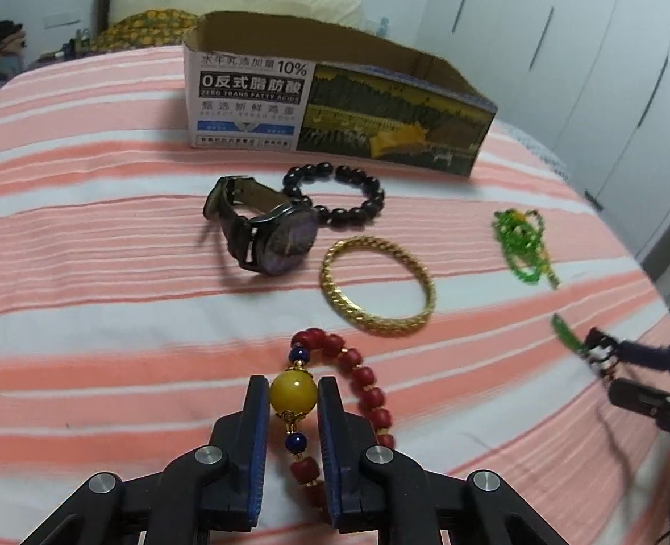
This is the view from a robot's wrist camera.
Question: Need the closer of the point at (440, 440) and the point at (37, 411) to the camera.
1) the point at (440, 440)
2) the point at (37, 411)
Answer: 2)

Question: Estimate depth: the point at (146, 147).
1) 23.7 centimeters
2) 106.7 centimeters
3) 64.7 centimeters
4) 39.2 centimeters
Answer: 1)

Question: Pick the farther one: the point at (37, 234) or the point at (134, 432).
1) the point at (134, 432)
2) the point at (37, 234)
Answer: 2)

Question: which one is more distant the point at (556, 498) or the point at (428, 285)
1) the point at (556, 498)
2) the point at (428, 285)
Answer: 2)

